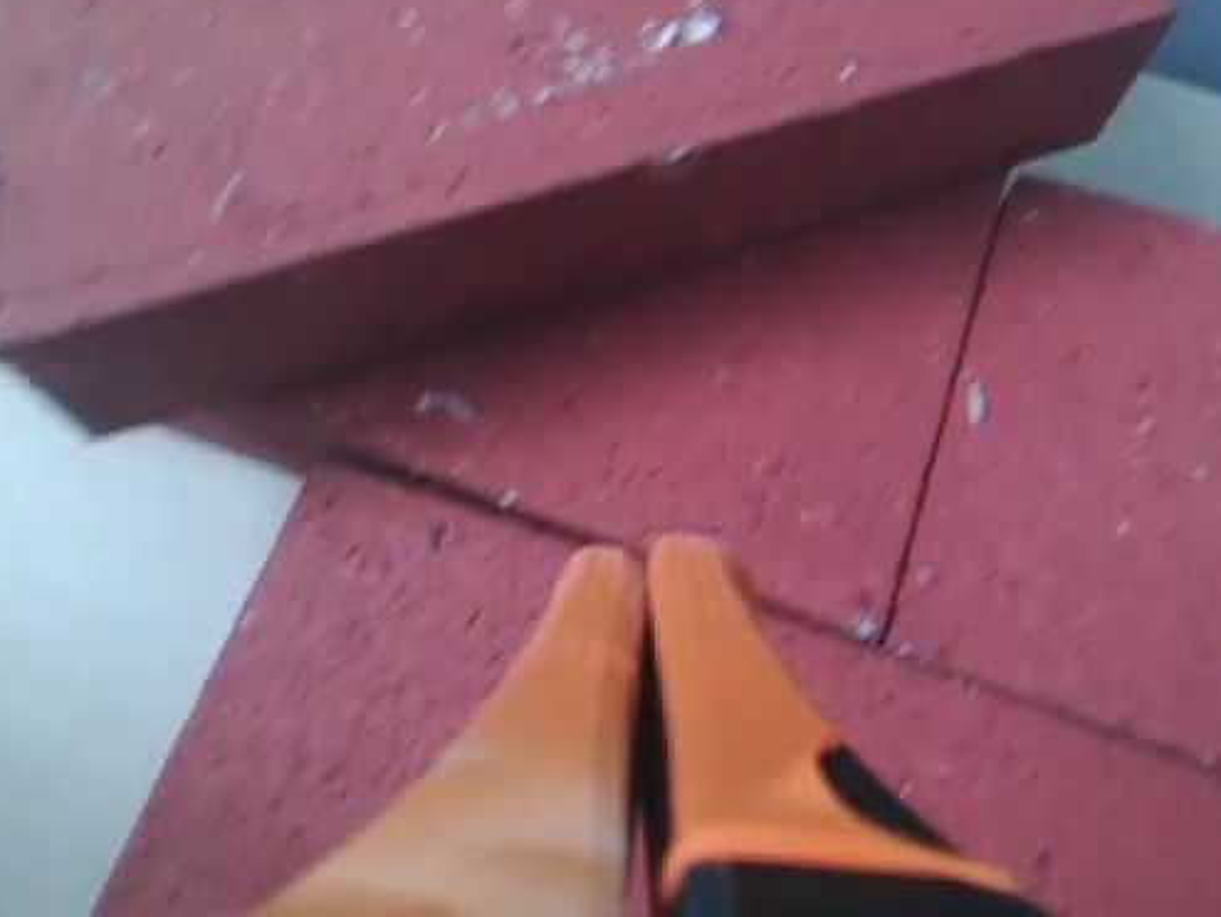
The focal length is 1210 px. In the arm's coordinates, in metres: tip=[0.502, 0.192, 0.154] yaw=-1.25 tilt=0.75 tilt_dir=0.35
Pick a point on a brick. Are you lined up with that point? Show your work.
Brick: pixel (1187, 537)
Where the gripper would land if lowered vertically: (652, 723)
Error right in the picture ≈ 0.113 m
Error up in the picture ≈ 0.039 m
Picture right, in the arm's axes = (cos(yaw), sin(yaw)) = (cos(-1.25), sin(-1.25)) = (0.315, -0.949)
Picture up, in the arm's axes = (-sin(yaw), cos(yaw)) = (0.949, 0.315)
Move = error right × picture right + error up × picture up = 0.113 × (0.315, -0.949) + 0.039 × (0.949, 0.315) = (0.073, -0.095) m
New position = tip + move = (0.502, 0.192) + (0.073, -0.095) = (0.575, 0.097) m
Length of the move = √(0.073² + (-0.095)²) = 0.120 m
Lined up (within 0.02 m)? 0.120 ≥ 0.02, so no
